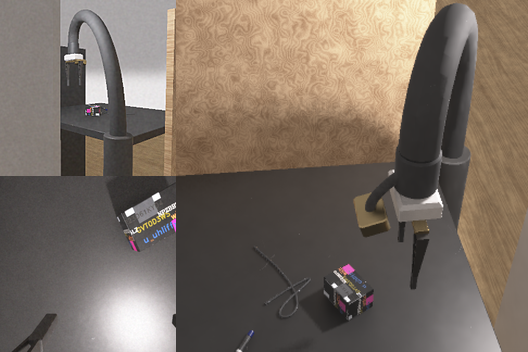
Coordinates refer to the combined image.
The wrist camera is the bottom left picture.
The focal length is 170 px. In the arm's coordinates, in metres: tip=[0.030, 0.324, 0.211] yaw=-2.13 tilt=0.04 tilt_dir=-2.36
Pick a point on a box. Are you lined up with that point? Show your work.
Box: pixel (154, 219)
Where the gripper would land: (104, 274)
Gap right in the picture ≈ 0.057 m
Gap up in the picture ≈ 0.078 m
Picture right, in the arm's axes = (cos(yaw), sin(yaw)) = (cos(-2.13), sin(-2.13)) = (-0.531, -0.848)
Picture up, in the arm's axes = (-sin(yaw), cos(yaw)) = (0.848, -0.531)
Move = gap right * picture right + gap up * picture up = 0.057 * (-0.531, -0.848) + 0.078 * (0.848, -0.531) = (0.036, -0.090) m
Target = tip + move = (0.030, 0.324) + (0.036, -0.090) = (0.066, 0.234) m
Distance to move = sqrt(0.036^2 + (-0.090)^2) = 0.097 m
Lined up (within 0.02 m)? 0.097 >= 0.02, so no
